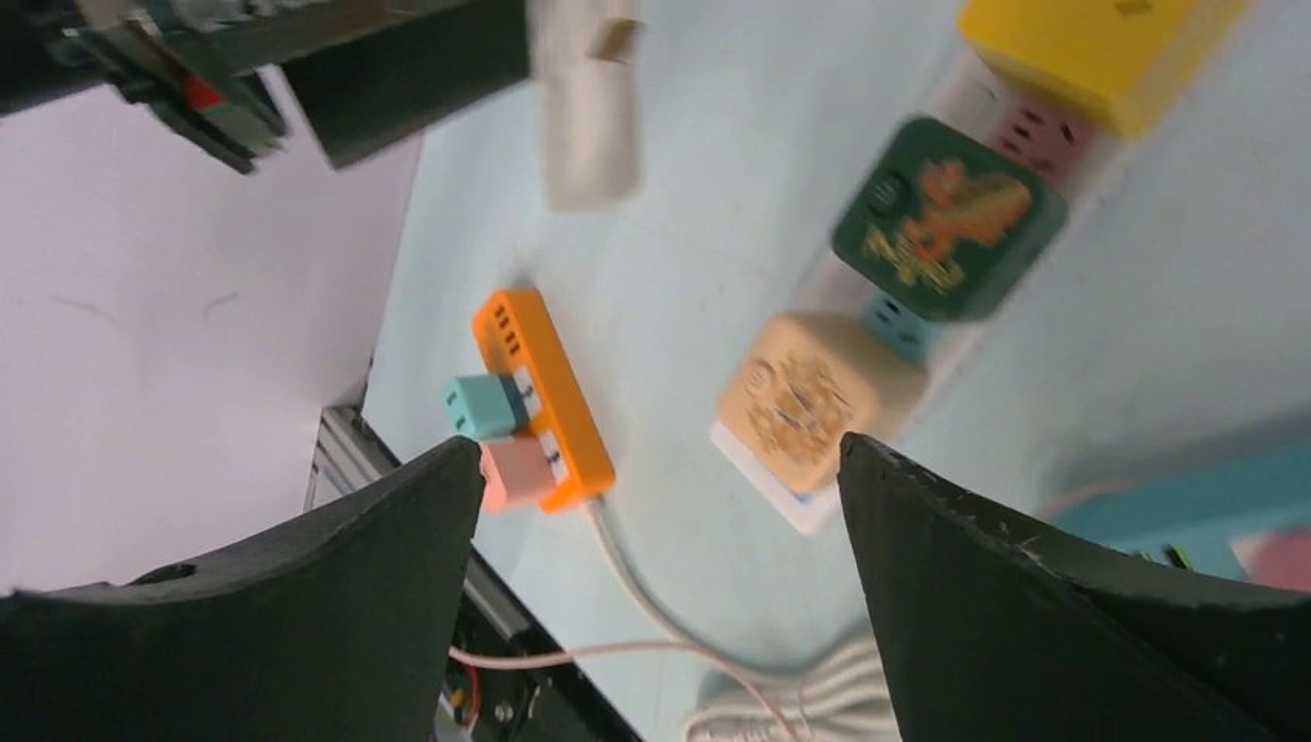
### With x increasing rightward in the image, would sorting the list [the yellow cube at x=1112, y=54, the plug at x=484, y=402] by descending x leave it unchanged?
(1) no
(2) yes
(2) yes

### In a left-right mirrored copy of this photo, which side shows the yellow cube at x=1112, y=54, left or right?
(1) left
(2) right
(1) left

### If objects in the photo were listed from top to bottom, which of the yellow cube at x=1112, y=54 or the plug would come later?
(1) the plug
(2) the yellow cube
(1) the plug

